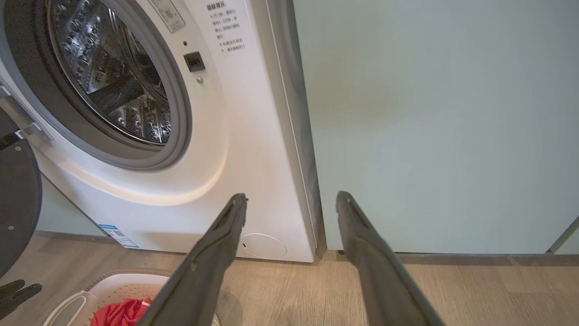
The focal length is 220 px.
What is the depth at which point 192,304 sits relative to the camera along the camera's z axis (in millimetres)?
57

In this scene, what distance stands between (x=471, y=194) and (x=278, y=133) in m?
0.30

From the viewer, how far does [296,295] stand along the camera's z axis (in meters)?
0.49

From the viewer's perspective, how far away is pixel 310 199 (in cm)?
40.1

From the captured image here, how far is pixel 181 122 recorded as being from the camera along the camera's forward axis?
0.34 m

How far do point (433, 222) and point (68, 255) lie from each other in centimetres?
109.3

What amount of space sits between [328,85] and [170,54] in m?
0.20

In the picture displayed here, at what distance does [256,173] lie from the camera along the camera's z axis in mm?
360

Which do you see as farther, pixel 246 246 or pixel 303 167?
pixel 246 246

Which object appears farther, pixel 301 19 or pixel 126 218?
pixel 126 218

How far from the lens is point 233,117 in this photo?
0.985 feet

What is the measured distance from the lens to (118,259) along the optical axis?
671mm

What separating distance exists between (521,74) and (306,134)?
0.25m

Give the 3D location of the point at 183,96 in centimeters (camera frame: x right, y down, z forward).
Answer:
(-14.9, -9.6, 31.6)

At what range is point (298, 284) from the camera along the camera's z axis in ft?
1.68

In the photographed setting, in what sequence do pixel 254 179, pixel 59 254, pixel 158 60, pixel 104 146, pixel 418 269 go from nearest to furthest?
1. pixel 158 60
2. pixel 254 179
3. pixel 104 146
4. pixel 418 269
5. pixel 59 254

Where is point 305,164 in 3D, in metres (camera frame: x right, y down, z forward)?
(0.027, 0.002, 0.349)

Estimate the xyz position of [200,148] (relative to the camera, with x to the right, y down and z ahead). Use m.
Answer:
(-0.147, -0.024, 0.373)

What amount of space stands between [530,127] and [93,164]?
72.8cm

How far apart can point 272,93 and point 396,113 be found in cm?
15.2

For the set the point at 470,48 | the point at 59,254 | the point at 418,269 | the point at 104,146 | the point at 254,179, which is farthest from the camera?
the point at 59,254

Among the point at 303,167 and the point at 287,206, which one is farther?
the point at 287,206

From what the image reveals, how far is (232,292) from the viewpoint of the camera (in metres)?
0.53
